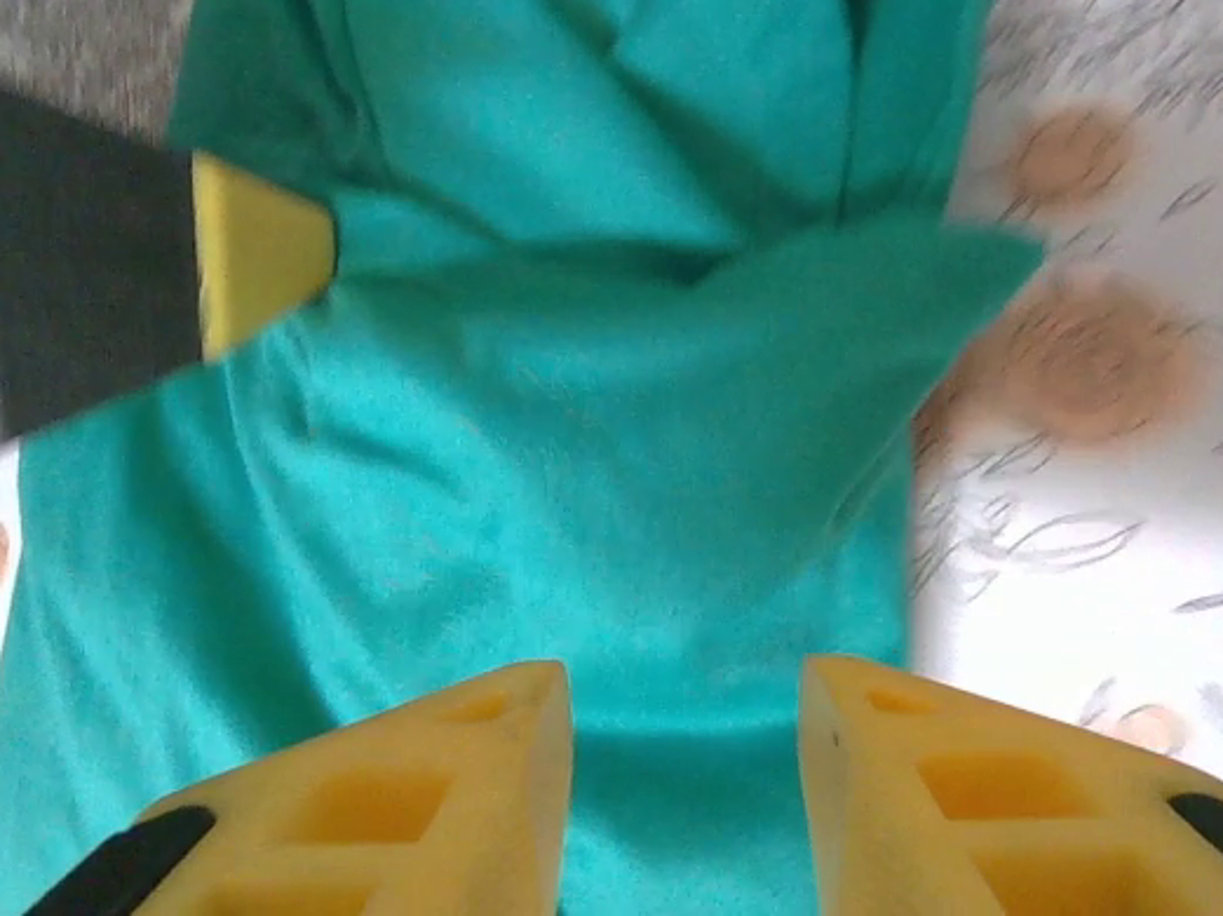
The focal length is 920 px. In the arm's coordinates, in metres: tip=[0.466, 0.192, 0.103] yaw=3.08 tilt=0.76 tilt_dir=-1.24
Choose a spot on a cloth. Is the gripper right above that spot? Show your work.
Cloth: pixel (611, 64)
Where the gripper would land: (821, 652)
Gap right in the image ≈ -0.036 m
Gap up in the image ≈ 0.117 m
Image right, in the arm's axes = (cos(yaw), sin(yaw)) = (cos(3.08), sin(3.08)) = (-0.998, 0.062)
Image up, in the arm's axes = (-sin(yaw), cos(yaw)) = (-0.062, -0.998)
Move = gap right · image right + gap up · image up = -0.036 · (-0.998, 0.062) + 0.117 · (-0.062, -0.998) = (0.029, -0.119) m
Goal = tip + move = (0.466, 0.192) + (0.029, -0.119) = (0.495, 0.073) m
Length of the move = √(0.029² + (-0.119)²) = 0.122 m
Lined up (within 0.02 m)? 0.122 ≥ 0.02, so no
